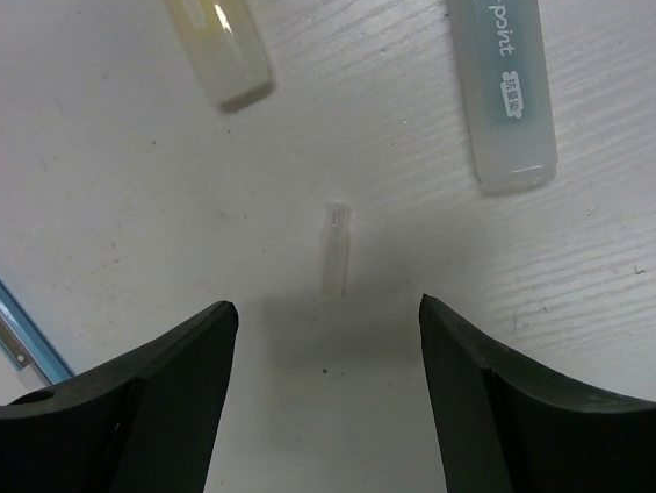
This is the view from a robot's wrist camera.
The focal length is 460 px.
Operator: If your gaze crosses the photo side to side and lands on the pale yellow marker at column 211, row 31 earlier than the pale blue-green marker at column 504, row 72, which edge is it heading toward, left or right?
Robot: right
Operator: If this image is rotated 90 degrees clockwise, would the pale blue-green marker at column 504, row 72 end up above or below the gripper?
Robot: below
Operator: To get the pale yellow marker at column 211, row 31 out of the picture by the longest sideways route, do I slide it right or left?
Robot: right
